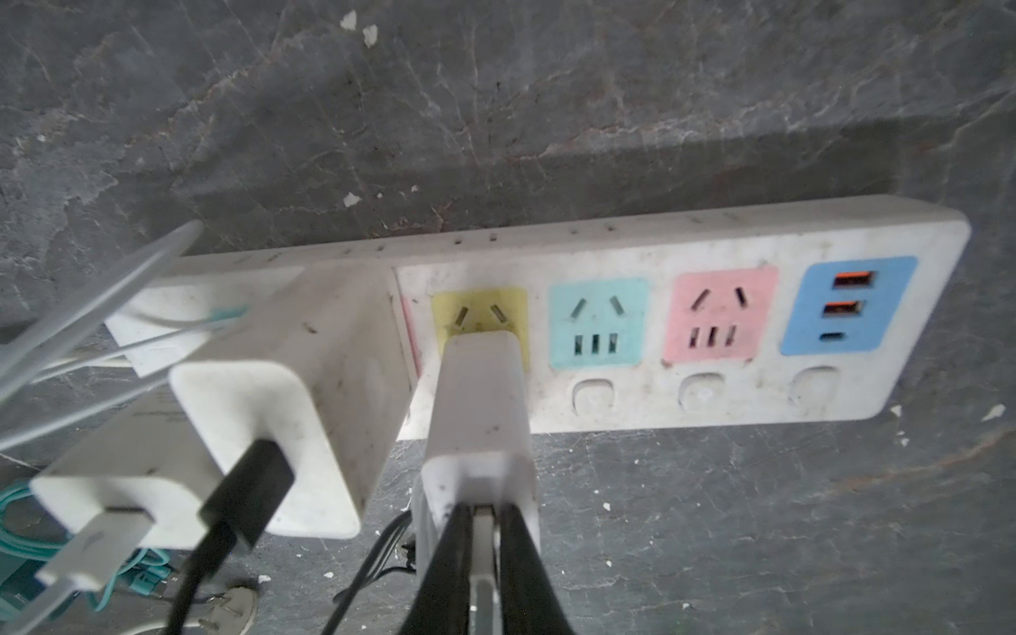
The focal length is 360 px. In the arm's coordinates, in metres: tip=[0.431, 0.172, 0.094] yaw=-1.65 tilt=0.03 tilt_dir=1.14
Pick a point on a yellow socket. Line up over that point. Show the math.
Yellow socket: pixel (514, 307)
Going straight down, the gripper lands at: (491, 520)
Error right in the image ≈ 0.005 m
Error up in the image ≈ 0.036 m
Image right, in the arm's axes = (cos(yaw), sin(yaw)) = (cos(-1.65), sin(-1.65)) = (-0.079, -0.997)
Image up, in the arm's axes = (-sin(yaw), cos(yaw)) = (0.997, -0.079)
Move = error right × image right + error up × image up = 0.005 × (-0.079, -0.997) + 0.036 × (0.997, -0.079) = (0.035, -0.008) m
New position = tip + move = (0.431, 0.172) + (0.035, -0.008) = (0.466, 0.164) m
Distance to move = √(0.035² + (-0.008)²) = 0.036 m
Lined up to begin with (within 0.02 m)? 0.036 ≥ 0.02, so no
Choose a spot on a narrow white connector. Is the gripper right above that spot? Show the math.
Narrow white connector: pixel (479, 554)
Going straight down, the gripper lands at: (491, 520)
Error right in the image ≈ -0.003 m
Error up in the image ≈ 0.010 m (measured parallel to the ground, though from here the point appears below the landing spot)
Image right, in the arm's axes = (cos(yaw), sin(yaw)) = (cos(-1.65), sin(-1.65)) = (-0.079, -0.997)
Image up, in the arm's axes = (-sin(yaw), cos(yaw)) = (0.997, -0.079)
Move = error right × image right + error up × image up = -0.003 × (-0.079, -0.997) + 0.010 × (0.997, -0.079) = (0.010, 0.002) m
New position = tip + move = (0.431, 0.172) + (0.010, 0.002) = (0.441, 0.174) m
Distance to move = √(0.010² + 0.002²) = 0.010 m
Lined up (within 0.02 m)? 0.010 < 0.02, so yes
